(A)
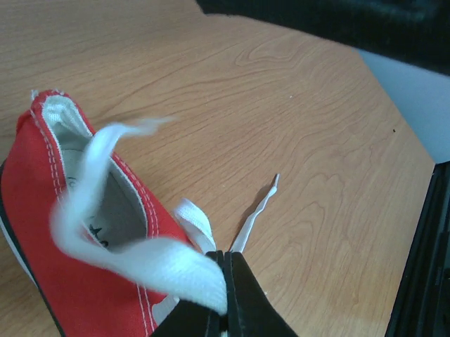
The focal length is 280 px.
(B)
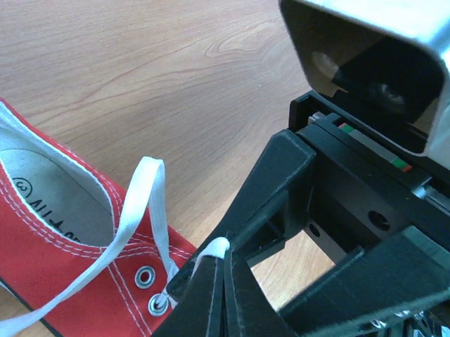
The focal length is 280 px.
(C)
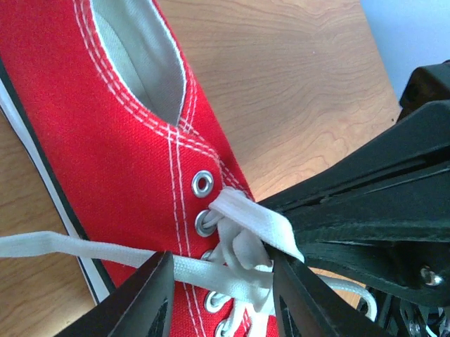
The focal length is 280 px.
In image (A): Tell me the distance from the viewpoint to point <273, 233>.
24.4 cm
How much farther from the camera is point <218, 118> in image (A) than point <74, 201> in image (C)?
16.4 cm
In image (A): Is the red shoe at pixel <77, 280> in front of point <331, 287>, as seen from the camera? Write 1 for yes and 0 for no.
1
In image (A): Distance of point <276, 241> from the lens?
24.4 cm
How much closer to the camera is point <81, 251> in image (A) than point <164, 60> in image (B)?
16.7 cm
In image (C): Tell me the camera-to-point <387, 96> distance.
49.1 cm
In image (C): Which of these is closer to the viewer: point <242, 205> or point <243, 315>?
Point <242, 205>
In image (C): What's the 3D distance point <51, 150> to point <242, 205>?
6.8 cm
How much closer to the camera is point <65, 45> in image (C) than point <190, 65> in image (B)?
21.3 cm
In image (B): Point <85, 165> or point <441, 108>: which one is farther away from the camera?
Point <85, 165>
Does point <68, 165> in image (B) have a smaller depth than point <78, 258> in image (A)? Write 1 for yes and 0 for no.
0
